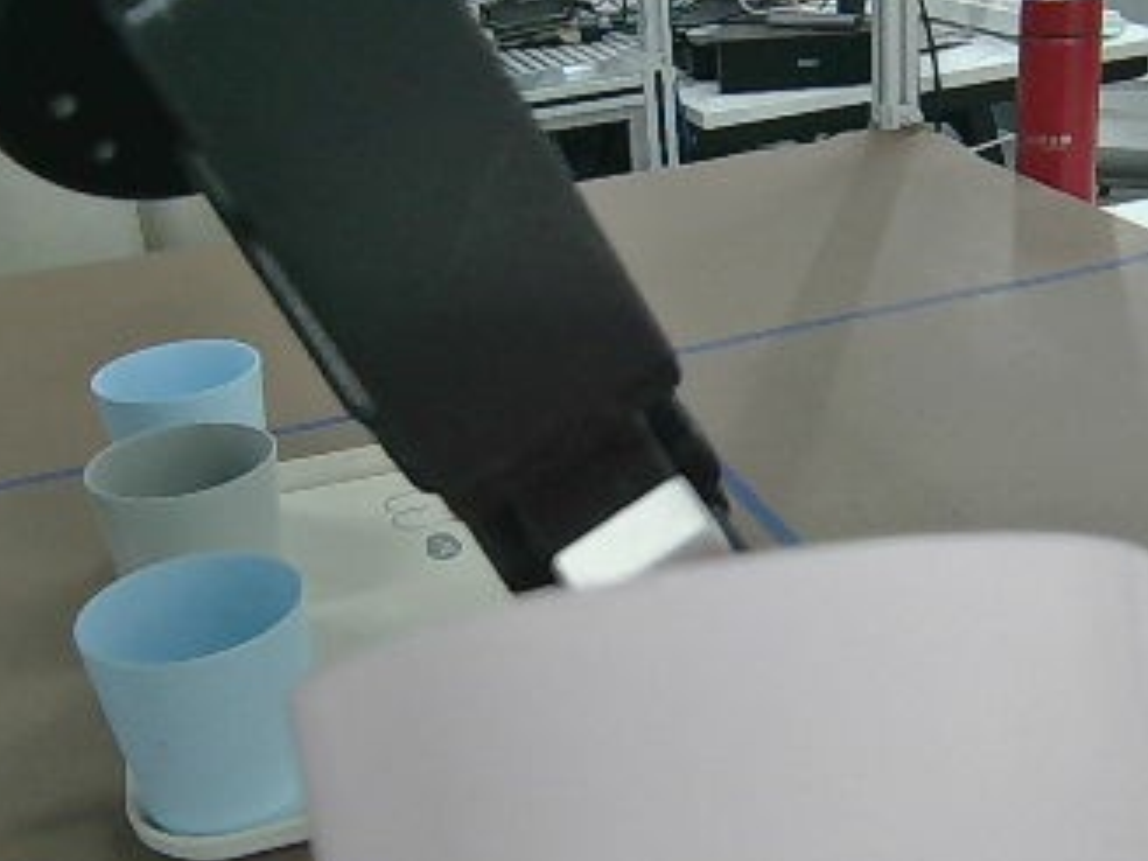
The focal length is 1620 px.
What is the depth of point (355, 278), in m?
0.19
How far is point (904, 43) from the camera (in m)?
1.36
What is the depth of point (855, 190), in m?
1.25
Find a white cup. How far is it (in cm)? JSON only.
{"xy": [176, 491], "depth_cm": 68.5}
